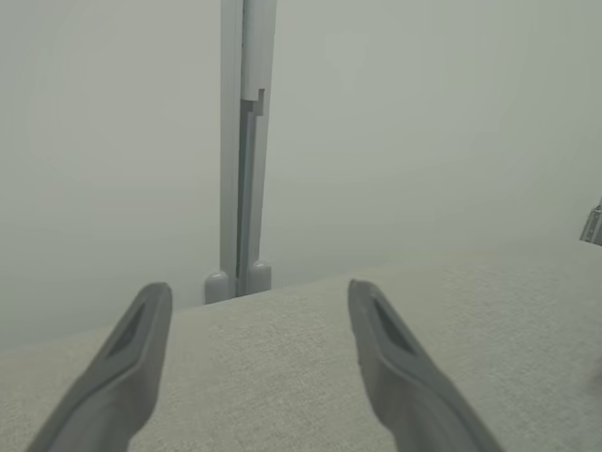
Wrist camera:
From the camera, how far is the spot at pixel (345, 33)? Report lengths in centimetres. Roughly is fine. 64 centimetres
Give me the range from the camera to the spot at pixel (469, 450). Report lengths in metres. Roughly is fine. 0.06 metres
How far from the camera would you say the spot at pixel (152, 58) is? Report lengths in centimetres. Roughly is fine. 52 centimetres
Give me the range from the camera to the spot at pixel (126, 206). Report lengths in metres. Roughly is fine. 0.56 metres
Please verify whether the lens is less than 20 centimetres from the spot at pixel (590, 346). no
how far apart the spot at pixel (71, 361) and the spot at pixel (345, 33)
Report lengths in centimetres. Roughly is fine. 54 centimetres
